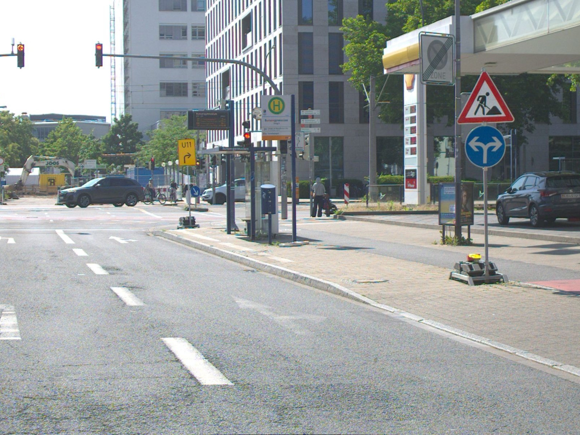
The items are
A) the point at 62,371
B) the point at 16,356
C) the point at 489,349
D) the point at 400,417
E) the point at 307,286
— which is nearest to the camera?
the point at 400,417

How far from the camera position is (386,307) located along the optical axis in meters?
16.0

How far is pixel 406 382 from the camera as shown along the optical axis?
996 centimetres

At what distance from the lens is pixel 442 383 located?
32.7 ft

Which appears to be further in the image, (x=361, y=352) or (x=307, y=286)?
(x=307, y=286)

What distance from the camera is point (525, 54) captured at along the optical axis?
118 ft

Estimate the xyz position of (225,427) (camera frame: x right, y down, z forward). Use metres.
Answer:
(-0.41, 1.33, 7.93)

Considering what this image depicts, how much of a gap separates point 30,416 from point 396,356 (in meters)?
4.22

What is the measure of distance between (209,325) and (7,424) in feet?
19.4

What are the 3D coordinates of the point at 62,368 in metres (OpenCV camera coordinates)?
(-1.91, 1.26, 10.42)

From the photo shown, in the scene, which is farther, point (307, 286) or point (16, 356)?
point (307, 286)

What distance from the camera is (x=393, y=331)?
13441mm

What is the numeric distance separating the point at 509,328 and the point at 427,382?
3.70 meters

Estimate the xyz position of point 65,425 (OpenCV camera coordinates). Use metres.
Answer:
(-1.45, 1.33, 8.01)

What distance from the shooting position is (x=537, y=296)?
1617 cm

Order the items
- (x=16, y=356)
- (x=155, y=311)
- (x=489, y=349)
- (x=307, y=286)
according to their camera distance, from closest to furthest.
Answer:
(x=16, y=356) < (x=489, y=349) < (x=155, y=311) < (x=307, y=286)

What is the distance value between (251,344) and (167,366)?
1681 millimetres

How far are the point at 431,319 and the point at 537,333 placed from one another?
1.84m

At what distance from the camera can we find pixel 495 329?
43.9 ft

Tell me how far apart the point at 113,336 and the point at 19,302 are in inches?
164

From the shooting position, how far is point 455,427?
807 cm

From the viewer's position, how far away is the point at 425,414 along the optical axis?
340 inches

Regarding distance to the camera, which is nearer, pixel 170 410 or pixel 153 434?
pixel 153 434
